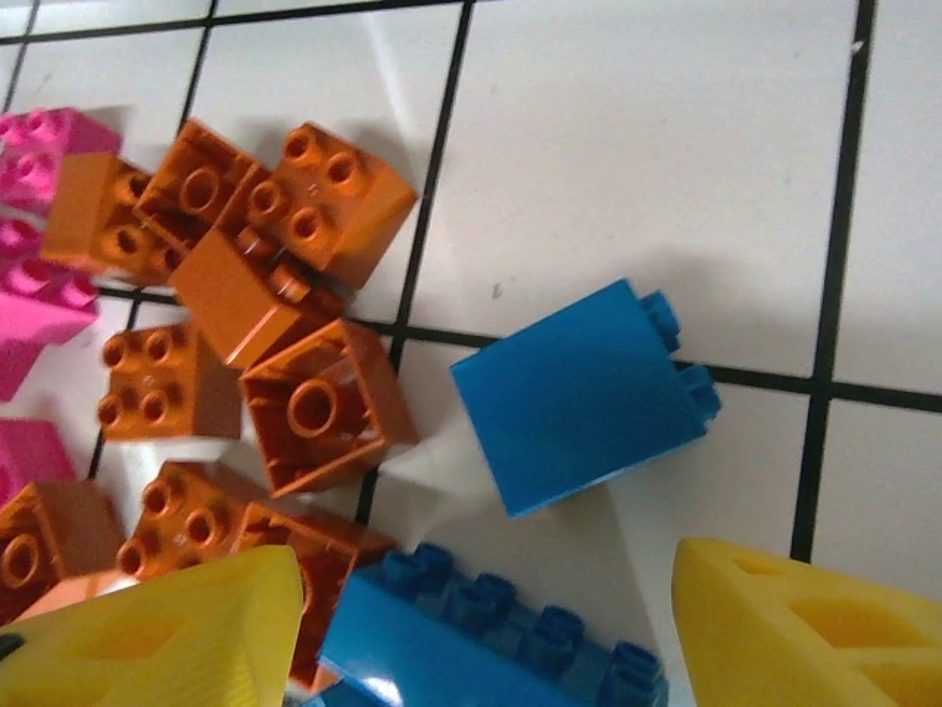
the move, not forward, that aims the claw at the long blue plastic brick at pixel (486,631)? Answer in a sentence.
Slide 0.1 cm right and 2.4 cm down.
